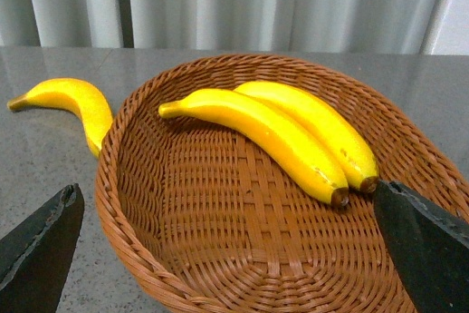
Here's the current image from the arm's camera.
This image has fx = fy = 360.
How should the TCP move vertically in its camera image, up or down, to point straight at the wicker basket seen at (x=215, y=232)?
=> down
Could you estimate how far the banana seen at (x=277, y=133) is from the camera in mm?
=> about 329 millimeters
fingertips to the wicker basket seen at (x=215, y=232), forward component along the gripper's axis only in mm?
=> about 113 millimeters
